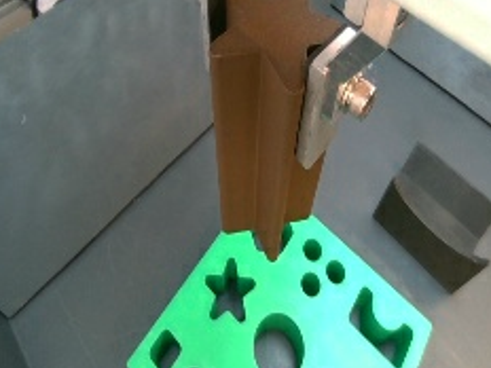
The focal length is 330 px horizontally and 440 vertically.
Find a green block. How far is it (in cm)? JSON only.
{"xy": [199, 307], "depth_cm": 36.1}
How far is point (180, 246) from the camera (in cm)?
44.3
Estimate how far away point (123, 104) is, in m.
0.449
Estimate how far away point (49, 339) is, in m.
0.391
